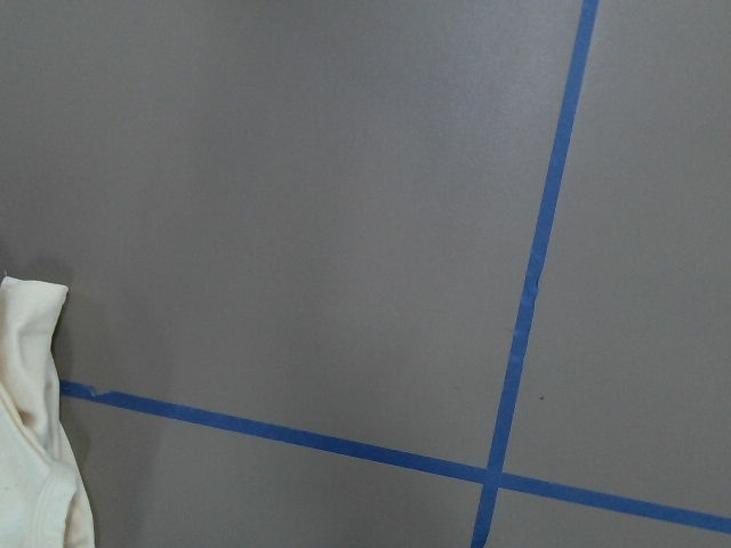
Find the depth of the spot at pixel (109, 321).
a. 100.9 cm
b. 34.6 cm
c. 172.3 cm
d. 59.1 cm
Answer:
b. 34.6 cm
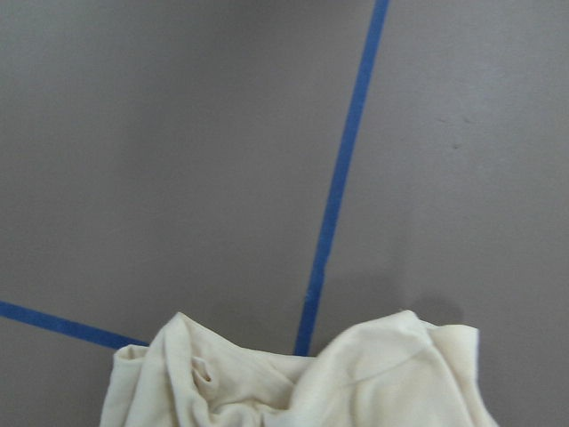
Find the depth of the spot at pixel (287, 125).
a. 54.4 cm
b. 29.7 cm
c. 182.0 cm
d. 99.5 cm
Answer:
b. 29.7 cm
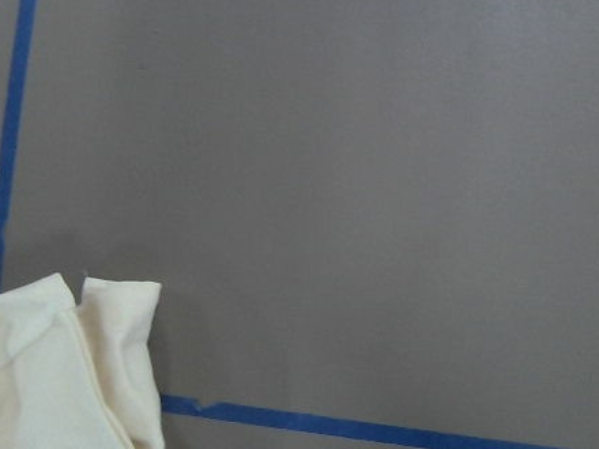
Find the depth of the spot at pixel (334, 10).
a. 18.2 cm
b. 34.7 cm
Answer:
b. 34.7 cm
